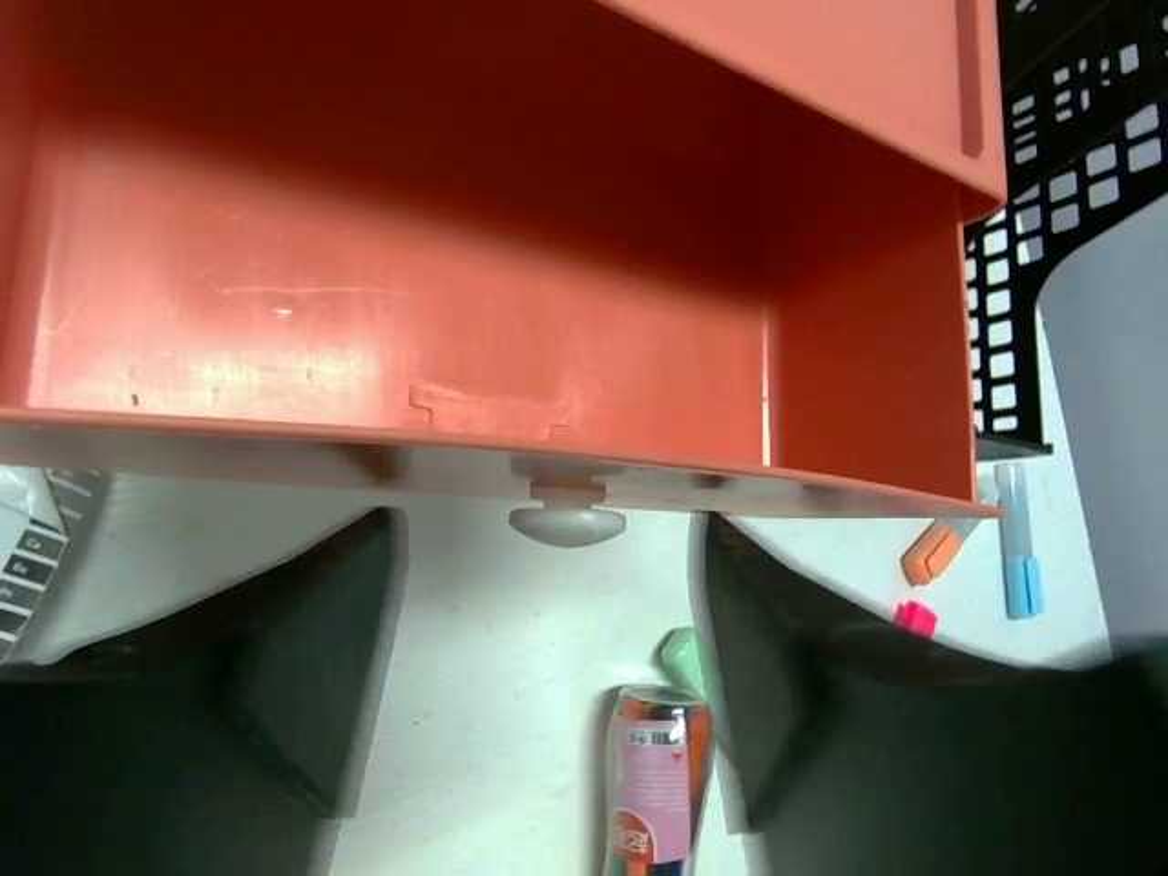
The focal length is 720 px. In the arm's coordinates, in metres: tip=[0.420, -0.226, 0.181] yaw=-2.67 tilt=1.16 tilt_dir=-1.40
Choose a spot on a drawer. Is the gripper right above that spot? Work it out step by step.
Drawer: pixel (420, 274)
Spot straight below the gripper: (544, 525)
Error right in the image: about -0.023 m
Error up in the image: about 0.057 m
Image right, in the arm's axes = (cos(yaw), sin(yaw)) = (cos(-2.67), sin(-2.67)) = (-0.891, -0.454)
Image up, in the arm's axes = (-sin(yaw), cos(yaw)) = (0.454, -0.891)
Move = error right * image right + error up * image up = -0.023 * (-0.891, -0.454) + 0.057 * (0.454, -0.891) = (0.046, -0.040) m
New position = tip + move = (0.420, -0.226) + (0.046, -0.040) = (0.466, -0.266) m
Distance to move = sqrt(0.046^2 + (-0.040)^2) = 0.061 m
Lined up (within 0.02 m)? 0.061 >= 0.02, so no
